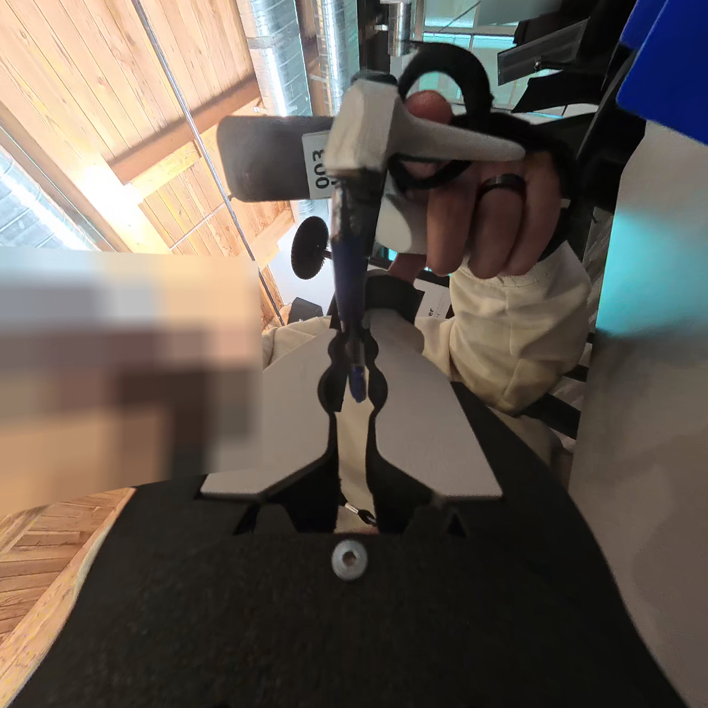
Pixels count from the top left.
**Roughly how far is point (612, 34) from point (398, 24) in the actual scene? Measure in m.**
Close to 3.23 m.

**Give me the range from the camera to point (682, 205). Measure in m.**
0.26 m from the camera.

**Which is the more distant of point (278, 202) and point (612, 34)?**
It's point (278, 202).

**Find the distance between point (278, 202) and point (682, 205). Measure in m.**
4.06 m

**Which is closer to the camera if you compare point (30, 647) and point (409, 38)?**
Looks like point (30, 647).

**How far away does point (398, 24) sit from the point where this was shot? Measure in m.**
About 3.39 m from the camera.

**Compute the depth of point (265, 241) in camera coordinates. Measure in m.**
3.55 m.

